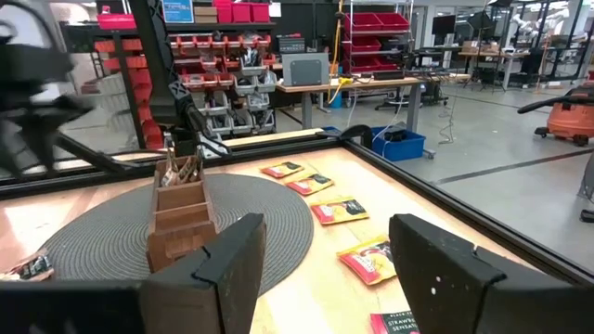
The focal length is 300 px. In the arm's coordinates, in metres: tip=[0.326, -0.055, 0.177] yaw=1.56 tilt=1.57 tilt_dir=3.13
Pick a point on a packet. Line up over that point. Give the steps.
Packet: at (366, 258)
Spot straight below the gripper: below the picture
Gap right in the picture ≈ 0.061 m
Gap up in the picture ≈ 0.204 m
Picture right, in the arm's axes = (cos(yaw), sin(yaw)) = (cos(1.56), sin(1.56)) = (0.011, 1.000)
Picture up, in the arm's axes = (-sin(yaw), cos(yaw)) = (-1.000, 0.011)
Move = gap right · picture right + gap up · picture up = 0.061 · (0.011, 1.000) + 0.204 · (-1.000, 0.011) = (-0.203, 0.063) m
Target = tip + move = (0.326, -0.055) + (-0.203, 0.063) = (0.123, 0.008) m
Length of the move = √((-0.203)² + 0.063²) = 0.213 m
Already lined up (within 0.02 m)? 0.213 ≥ 0.02, so no
